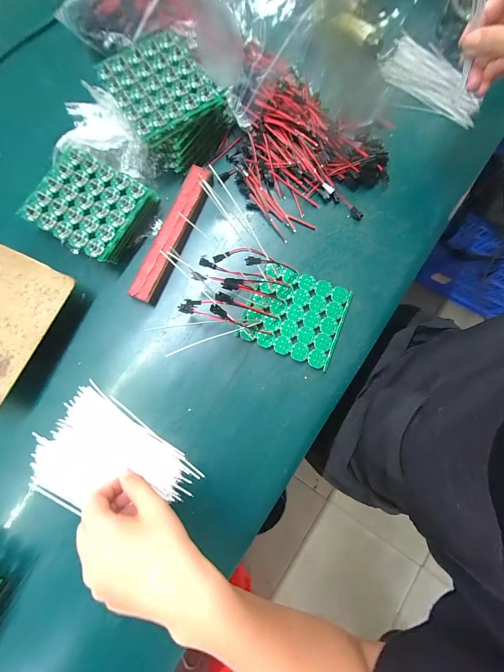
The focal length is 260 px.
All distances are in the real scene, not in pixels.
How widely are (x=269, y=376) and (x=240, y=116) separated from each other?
0.344 metres

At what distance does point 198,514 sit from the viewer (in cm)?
28.9

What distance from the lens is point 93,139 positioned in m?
0.327

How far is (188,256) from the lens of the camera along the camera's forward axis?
347mm

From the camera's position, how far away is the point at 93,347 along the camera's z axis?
0.321 m

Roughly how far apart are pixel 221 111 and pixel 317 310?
11.98 inches

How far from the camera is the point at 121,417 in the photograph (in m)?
0.307

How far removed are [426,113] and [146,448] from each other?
0.606 metres

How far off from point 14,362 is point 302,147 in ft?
1.409

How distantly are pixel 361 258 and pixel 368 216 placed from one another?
6.2 cm

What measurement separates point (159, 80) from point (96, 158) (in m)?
0.120

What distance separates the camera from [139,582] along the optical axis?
0.192 metres

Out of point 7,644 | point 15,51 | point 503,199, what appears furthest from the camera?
point 503,199

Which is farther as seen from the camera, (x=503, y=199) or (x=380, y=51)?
(x=503, y=199)

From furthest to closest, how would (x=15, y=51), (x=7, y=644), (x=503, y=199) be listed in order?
(x=503, y=199) → (x=15, y=51) → (x=7, y=644)

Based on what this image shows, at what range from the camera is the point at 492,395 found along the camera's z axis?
0.199 metres

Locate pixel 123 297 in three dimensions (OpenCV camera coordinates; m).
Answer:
(-0.161, -0.049, 0.329)

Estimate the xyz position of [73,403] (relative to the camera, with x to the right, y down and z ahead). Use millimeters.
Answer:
(-211, 80, 309)

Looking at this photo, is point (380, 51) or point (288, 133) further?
point (380, 51)

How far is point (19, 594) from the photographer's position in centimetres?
28.0

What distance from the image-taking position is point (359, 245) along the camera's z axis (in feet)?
1.168

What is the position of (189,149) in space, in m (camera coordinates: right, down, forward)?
(-0.082, -0.245, 0.343)
